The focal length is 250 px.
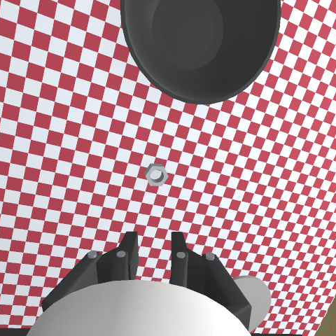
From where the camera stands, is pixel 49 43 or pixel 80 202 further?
pixel 80 202

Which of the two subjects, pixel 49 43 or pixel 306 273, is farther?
pixel 306 273

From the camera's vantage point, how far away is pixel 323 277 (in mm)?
344

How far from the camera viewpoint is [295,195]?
0.964 feet

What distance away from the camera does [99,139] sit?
0.223 metres

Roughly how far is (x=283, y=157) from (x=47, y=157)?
0.237 m

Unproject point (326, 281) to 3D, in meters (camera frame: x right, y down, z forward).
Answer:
(0.218, 0.155, 0.348)

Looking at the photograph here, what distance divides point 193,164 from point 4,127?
0.551 ft

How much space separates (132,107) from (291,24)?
168 millimetres

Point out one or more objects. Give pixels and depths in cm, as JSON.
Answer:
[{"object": "bowl", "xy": [201, 44], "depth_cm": 21.8}, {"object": "nut", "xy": [159, 180], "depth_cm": 24.2}]

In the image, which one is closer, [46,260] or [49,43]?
[49,43]

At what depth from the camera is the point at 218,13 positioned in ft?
0.701

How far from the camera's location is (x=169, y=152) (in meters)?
0.242

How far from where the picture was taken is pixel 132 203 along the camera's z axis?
24.8 centimetres

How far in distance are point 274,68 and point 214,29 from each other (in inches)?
2.84

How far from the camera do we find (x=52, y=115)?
0.686 feet

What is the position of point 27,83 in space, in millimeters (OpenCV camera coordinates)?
(-112, -67, 198)

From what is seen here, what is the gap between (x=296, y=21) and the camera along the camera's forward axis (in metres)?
0.237
